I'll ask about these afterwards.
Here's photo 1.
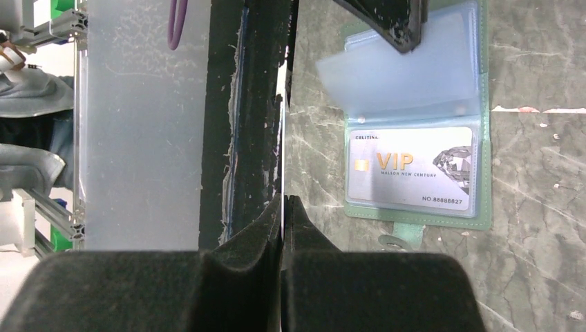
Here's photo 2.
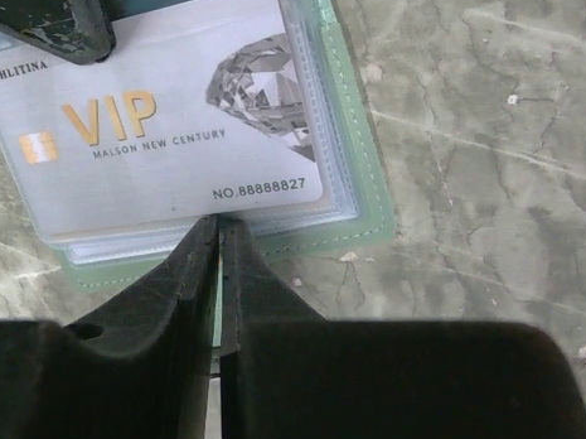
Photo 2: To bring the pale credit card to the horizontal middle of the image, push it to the right.
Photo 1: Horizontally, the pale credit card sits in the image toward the right.
